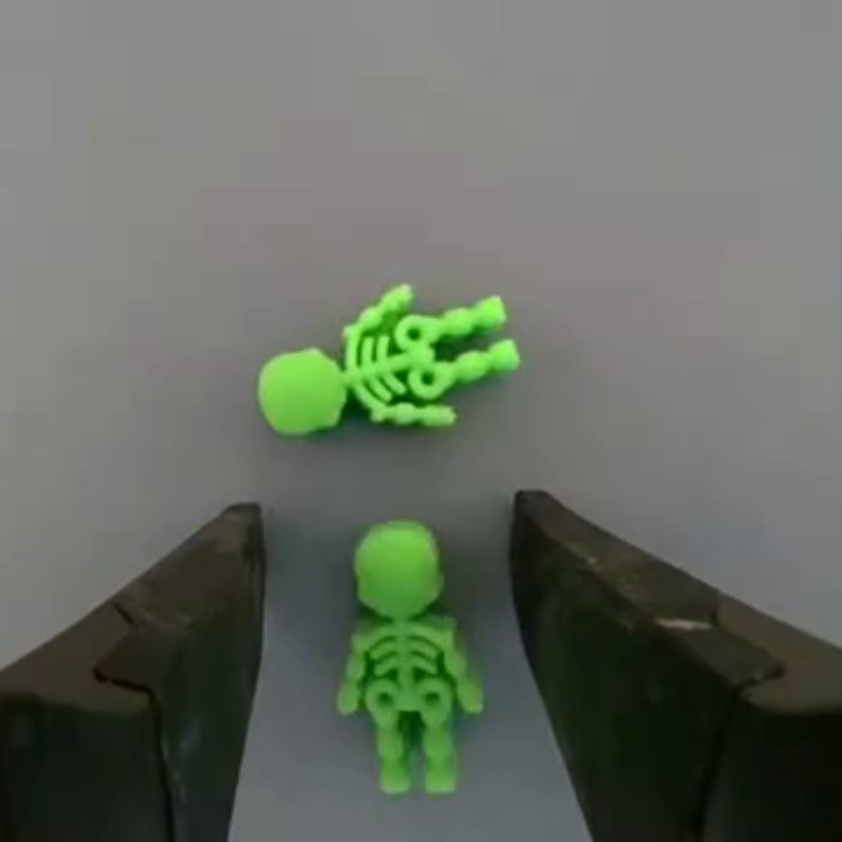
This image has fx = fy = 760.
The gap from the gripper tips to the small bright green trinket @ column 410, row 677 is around 19 mm.
